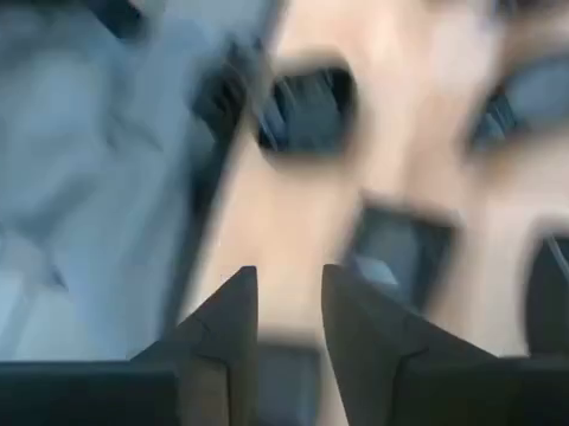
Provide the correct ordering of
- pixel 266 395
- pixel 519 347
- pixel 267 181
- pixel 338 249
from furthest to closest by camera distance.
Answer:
pixel 267 181, pixel 338 249, pixel 266 395, pixel 519 347

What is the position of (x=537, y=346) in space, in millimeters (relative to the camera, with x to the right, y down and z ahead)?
(114, 60, 181)

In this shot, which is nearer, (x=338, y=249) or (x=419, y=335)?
(x=419, y=335)

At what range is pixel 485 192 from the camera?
9.33 inches

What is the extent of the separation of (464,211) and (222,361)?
0.218m

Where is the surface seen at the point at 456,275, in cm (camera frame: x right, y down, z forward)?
(9.9, 3.6, 22.8)

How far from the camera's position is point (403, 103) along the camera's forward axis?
28.5cm

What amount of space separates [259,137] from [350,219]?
98mm

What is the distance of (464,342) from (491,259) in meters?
0.177

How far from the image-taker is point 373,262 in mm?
246

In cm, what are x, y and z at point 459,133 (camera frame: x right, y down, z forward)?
(11.2, -5.2, 25.7)

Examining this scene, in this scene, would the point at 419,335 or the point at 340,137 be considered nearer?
the point at 419,335

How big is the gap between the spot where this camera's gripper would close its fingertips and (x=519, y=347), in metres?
0.157

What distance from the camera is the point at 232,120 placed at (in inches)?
13.19

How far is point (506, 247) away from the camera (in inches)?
8.71

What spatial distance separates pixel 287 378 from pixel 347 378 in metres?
0.172

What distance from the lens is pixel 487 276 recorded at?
22.1 cm

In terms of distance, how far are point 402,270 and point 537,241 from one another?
0.071 meters

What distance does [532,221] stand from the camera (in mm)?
220

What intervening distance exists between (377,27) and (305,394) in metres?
0.284

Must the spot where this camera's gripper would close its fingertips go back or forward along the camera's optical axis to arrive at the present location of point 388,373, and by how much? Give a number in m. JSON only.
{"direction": "back", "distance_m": 0.043}

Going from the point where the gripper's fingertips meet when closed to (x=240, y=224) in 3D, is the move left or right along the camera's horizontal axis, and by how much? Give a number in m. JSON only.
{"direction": "left", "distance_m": 0.040}

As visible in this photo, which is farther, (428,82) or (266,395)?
(428,82)

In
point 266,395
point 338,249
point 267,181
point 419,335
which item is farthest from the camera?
point 267,181

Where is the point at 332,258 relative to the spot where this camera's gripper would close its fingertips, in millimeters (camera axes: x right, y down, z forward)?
(30, 12, 159)

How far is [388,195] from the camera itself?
0.266 metres

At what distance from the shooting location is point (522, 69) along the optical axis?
0.245 metres
